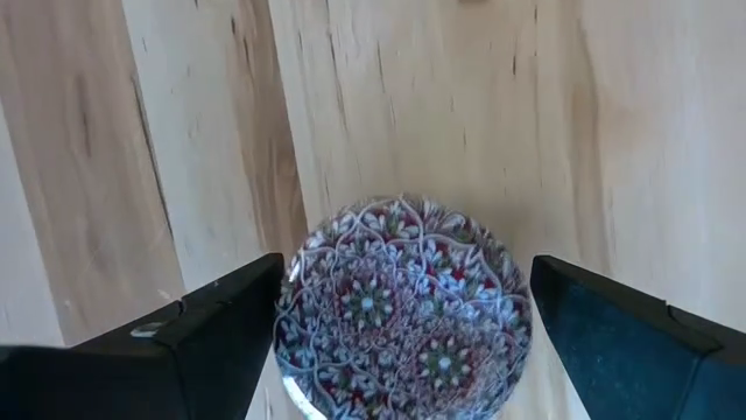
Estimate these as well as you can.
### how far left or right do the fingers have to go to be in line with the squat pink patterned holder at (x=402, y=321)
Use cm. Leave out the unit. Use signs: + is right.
-0.4

